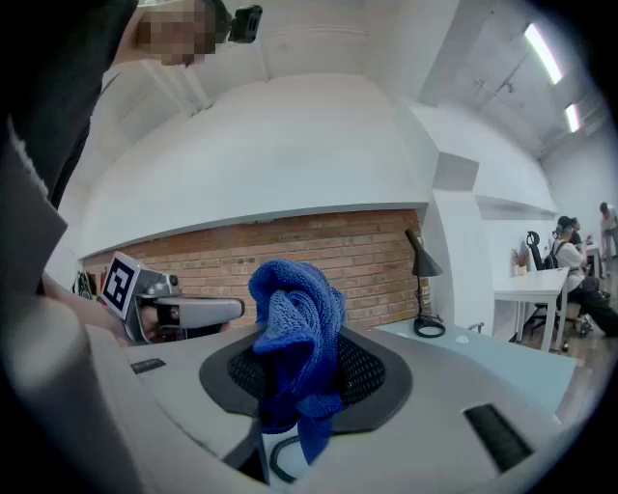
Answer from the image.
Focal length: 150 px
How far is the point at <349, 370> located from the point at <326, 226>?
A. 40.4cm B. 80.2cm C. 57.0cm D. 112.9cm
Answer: B
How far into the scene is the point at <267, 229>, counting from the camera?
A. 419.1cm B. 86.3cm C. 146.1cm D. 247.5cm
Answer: B
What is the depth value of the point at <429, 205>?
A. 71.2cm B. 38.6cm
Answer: A
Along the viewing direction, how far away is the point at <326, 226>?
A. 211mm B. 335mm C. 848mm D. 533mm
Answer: C
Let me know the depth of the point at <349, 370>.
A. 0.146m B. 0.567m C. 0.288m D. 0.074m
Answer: D
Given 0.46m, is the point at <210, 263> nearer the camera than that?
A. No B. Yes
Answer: A
